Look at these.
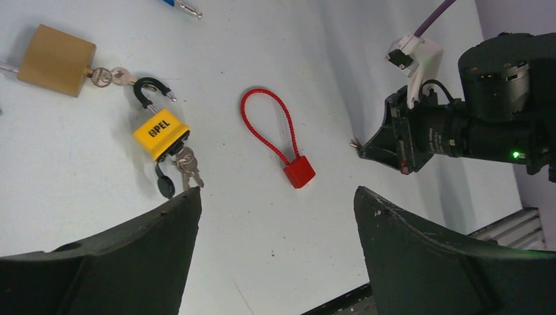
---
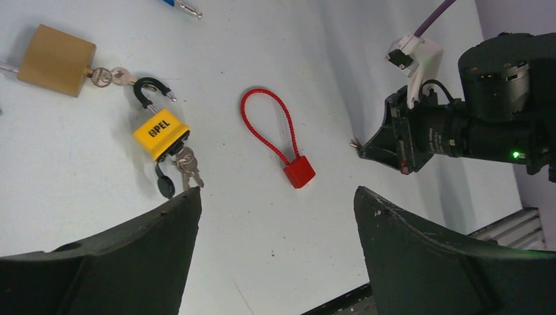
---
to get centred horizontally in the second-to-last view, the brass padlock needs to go right.
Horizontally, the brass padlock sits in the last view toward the left.
